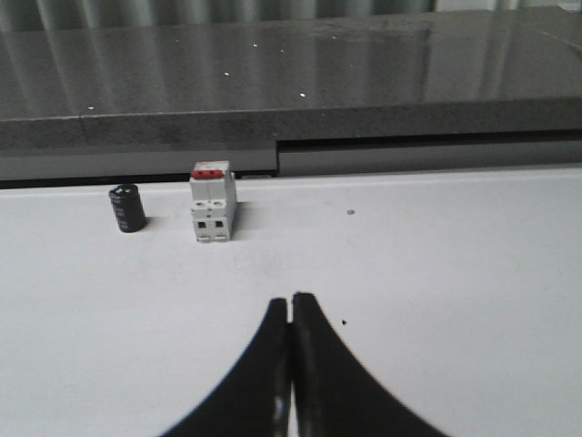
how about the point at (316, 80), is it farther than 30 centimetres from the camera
yes

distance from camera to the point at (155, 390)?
31.8 centimetres

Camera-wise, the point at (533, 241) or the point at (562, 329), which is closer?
the point at (562, 329)

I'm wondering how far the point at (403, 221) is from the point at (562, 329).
17.7 centimetres

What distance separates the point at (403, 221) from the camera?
48.0 centimetres

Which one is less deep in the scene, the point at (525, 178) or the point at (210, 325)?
the point at (210, 325)

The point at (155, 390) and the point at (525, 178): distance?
47.1 centimetres

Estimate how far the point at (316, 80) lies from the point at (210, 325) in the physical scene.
38.1 centimetres

